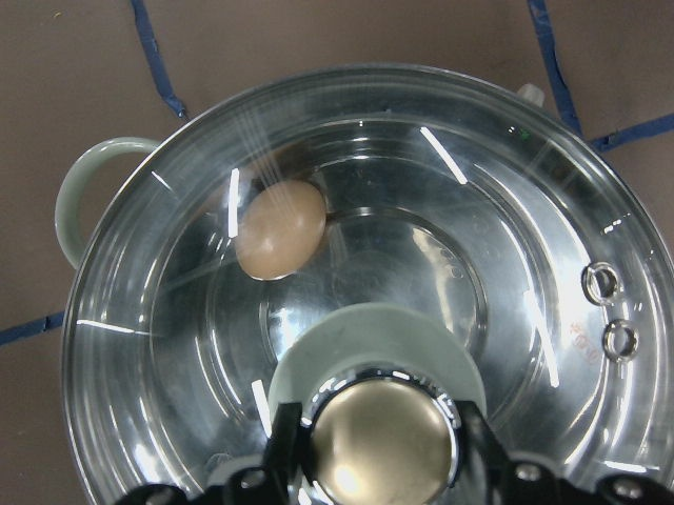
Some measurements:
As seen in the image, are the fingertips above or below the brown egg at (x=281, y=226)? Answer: In the image, the fingertips are below the brown egg at (x=281, y=226).
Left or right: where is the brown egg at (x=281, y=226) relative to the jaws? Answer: Pretty sure it's left.
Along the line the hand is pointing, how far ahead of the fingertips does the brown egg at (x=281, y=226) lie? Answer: 9.8 centimeters in the pointing direction.
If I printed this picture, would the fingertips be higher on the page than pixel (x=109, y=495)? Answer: Yes.
